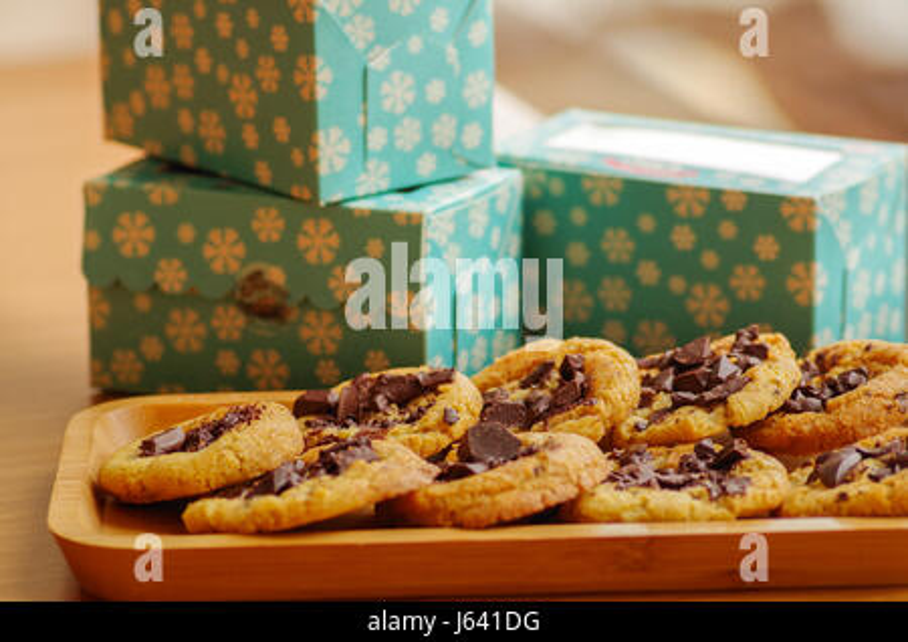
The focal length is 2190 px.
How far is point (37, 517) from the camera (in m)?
0.706
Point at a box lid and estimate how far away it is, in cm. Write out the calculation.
Pixel: (249, 233)
Edge pixels: (87, 237), (515, 180)
Size in the image = √((515 - 87)² + (237 - 180)²) = 432 px
Actual size ≈ 15.5 cm
Distance = focal length · actual size / size in the image = 2190 · 15.5 / 432 = 78.6 cm
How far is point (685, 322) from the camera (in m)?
0.815
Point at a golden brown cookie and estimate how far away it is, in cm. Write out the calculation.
Pixel: (313, 489)
Edge pixels: (184, 523), (424, 461)
Size in the image = √((424 - 184)² + (523 - 461)²) = 248 px
Actual size ≈ 7.2 cm
Distance = focal length · actual size / size in the image = 2190 · 7.2 / 248 = 63.6 cm
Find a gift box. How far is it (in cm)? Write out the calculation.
Pixel: (285, 281)
Edge pixels: (91, 289), (519, 253)
Size in the image = √((519 - 91)² + (289 - 253)²) = 430 px
Actual size ≈ 15.5 cm
Distance = focal length · actual size / size in the image = 2190 · 15.5 / 430 = 78.9 cm
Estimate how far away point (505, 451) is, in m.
0.651
